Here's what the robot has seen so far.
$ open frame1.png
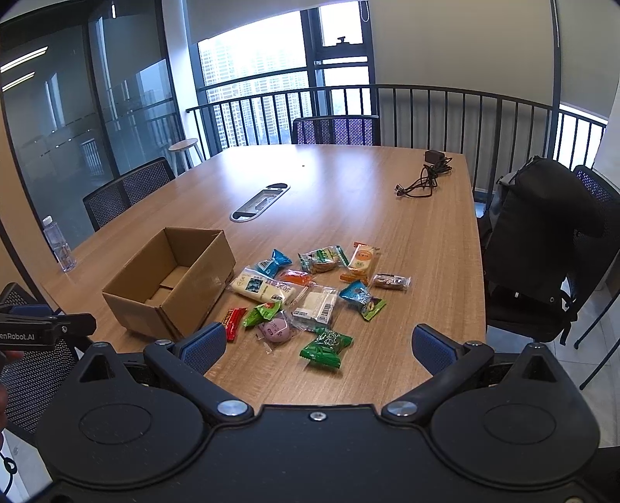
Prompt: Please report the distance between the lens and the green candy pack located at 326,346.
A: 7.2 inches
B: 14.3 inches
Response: B

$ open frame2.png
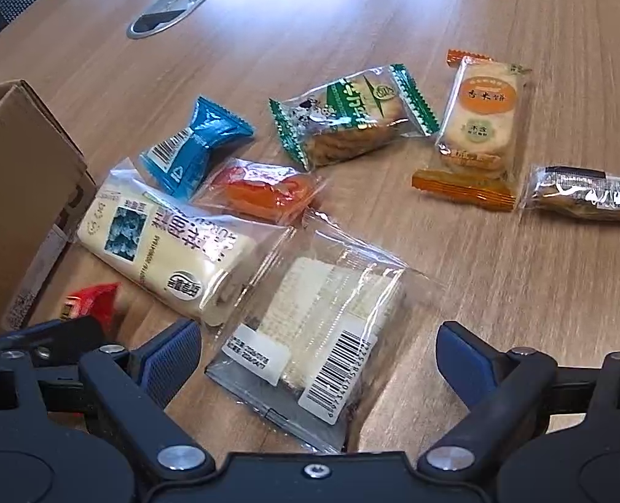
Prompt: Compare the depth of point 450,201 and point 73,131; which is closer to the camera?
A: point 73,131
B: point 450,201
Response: B

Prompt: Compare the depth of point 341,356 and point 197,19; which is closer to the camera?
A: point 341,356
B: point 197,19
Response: A

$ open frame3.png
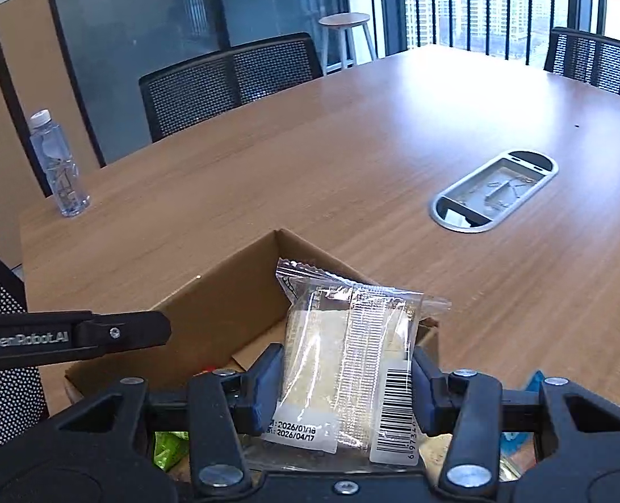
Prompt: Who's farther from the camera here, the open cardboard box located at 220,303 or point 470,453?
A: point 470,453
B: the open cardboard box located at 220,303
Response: B

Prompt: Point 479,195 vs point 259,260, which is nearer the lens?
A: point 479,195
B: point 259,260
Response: B

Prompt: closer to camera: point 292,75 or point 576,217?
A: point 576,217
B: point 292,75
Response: A

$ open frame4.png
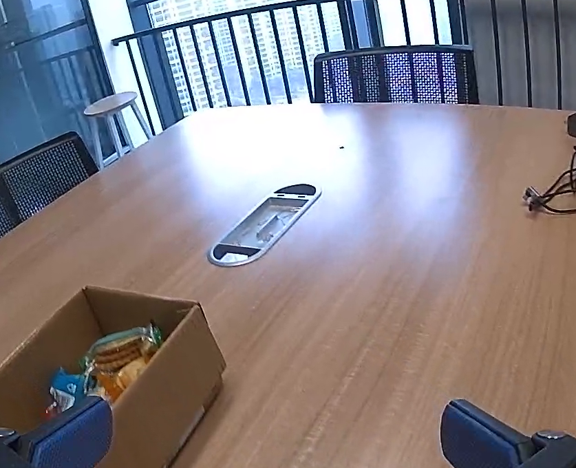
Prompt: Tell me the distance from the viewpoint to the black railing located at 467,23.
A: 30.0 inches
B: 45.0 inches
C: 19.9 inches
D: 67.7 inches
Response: D

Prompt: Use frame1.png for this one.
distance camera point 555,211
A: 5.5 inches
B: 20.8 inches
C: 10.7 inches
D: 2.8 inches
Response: B

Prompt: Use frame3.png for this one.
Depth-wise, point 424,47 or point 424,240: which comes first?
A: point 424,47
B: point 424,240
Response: B

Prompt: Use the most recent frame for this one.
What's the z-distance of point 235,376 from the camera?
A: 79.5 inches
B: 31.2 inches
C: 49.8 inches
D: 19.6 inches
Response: D

